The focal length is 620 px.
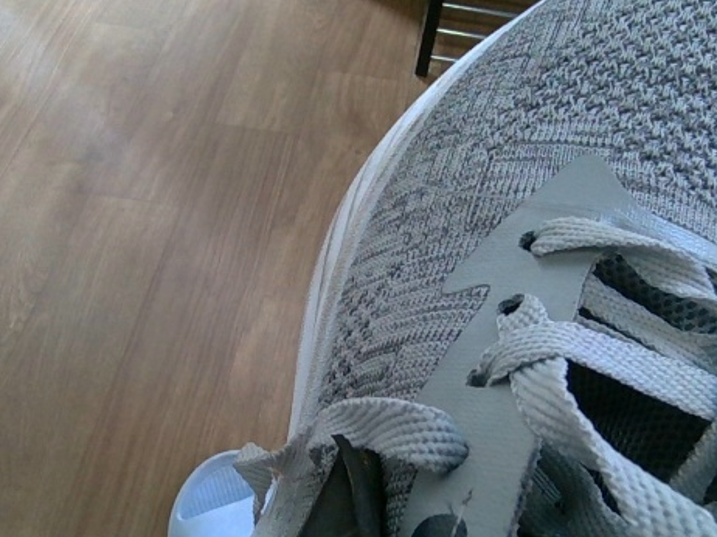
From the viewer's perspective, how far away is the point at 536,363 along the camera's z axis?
0.264 feet

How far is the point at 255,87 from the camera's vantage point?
823mm

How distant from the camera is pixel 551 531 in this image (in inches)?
3.44

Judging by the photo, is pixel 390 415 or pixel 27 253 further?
pixel 27 253

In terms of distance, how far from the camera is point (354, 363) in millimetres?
108

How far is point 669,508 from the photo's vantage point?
0.230 feet

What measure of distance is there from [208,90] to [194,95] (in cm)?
1.9

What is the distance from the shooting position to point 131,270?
0.640m

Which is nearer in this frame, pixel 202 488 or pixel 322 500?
pixel 322 500

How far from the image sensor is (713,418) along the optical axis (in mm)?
86

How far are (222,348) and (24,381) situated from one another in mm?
189

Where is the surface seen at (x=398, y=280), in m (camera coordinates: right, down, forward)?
(0.007, 0.002, 0.115)

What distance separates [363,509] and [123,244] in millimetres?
641

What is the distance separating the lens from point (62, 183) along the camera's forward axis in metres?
0.701

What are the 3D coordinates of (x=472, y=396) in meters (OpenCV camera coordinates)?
(0.015, 0.017, 0.083)

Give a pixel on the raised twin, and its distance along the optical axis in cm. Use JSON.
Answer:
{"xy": [602, 129], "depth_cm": 12.6}

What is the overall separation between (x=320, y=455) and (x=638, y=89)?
9.7 centimetres

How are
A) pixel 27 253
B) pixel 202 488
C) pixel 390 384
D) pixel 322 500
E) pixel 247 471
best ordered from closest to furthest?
pixel 322 500 < pixel 390 384 < pixel 247 471 < pixel 202 488 < pixel 27 253
